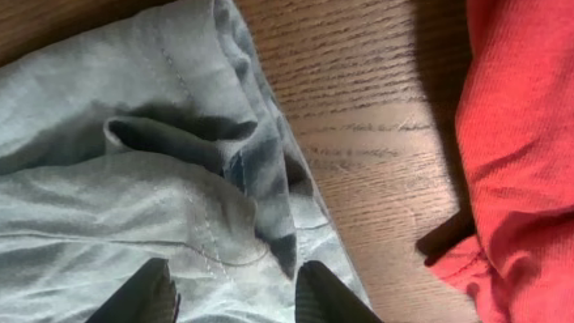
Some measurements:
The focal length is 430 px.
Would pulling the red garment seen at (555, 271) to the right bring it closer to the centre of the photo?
No.

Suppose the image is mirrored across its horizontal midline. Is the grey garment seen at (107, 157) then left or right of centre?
Left.

